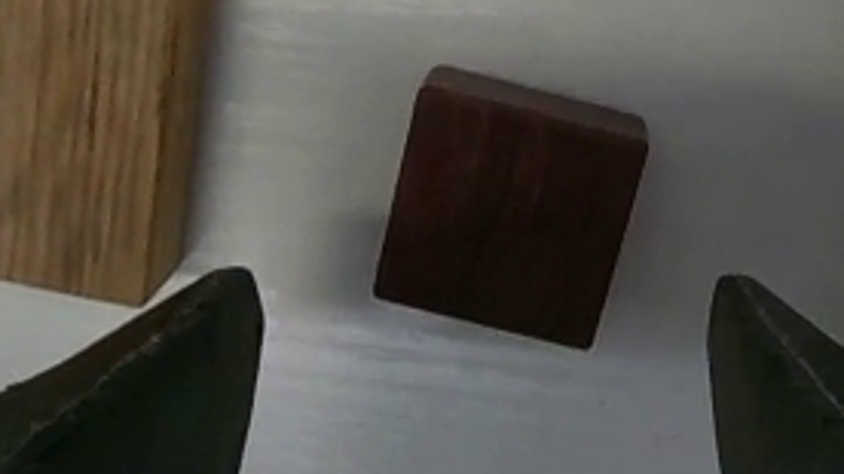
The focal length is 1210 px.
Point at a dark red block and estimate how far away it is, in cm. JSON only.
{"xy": [515, 185], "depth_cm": 15.1}
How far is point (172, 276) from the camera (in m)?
0.171
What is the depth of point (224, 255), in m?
0.171
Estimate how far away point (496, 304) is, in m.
0.156
